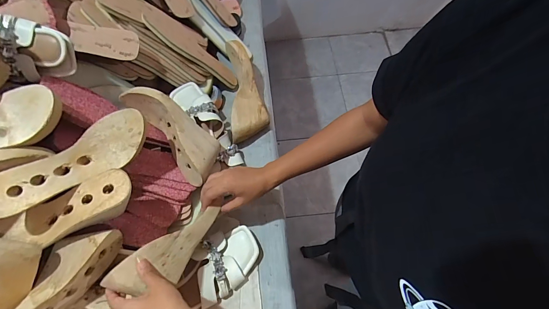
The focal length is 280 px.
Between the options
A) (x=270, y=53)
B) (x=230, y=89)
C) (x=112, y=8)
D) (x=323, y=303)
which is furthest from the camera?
(x=270, y=53)

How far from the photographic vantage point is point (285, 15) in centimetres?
152.6

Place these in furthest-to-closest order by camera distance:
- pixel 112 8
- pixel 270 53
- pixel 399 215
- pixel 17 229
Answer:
pixel 270 53 > pixel 112 8 > pixel 17 229 > pixel 399 215

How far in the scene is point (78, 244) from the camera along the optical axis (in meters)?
0.425

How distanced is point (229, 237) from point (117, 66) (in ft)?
1.297

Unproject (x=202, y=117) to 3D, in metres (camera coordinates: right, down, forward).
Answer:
(-0.148, -0.076, 0.579)

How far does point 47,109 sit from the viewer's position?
40.2 centimetres

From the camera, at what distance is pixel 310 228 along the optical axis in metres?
1.278

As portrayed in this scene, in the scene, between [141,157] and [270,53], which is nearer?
[141,157]

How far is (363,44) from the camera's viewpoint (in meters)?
1.704

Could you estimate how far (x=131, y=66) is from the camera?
1.840 feet

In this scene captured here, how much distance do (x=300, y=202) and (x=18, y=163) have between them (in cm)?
108.8

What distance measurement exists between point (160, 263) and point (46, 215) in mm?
183

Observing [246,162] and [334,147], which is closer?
[334,147]

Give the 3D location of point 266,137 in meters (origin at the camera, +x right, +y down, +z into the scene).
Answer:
(-0.018, -0.039, 0.635)

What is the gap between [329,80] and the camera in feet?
5.458

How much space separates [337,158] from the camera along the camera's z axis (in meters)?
0.468

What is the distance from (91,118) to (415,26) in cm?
191.7

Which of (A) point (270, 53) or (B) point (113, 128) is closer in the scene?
(B) point (113, 128)

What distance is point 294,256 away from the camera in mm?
1272

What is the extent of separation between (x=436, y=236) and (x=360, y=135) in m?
0.191

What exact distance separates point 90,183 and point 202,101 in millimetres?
263

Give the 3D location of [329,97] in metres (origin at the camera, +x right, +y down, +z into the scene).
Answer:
(0.323, -0.332, 1.646)
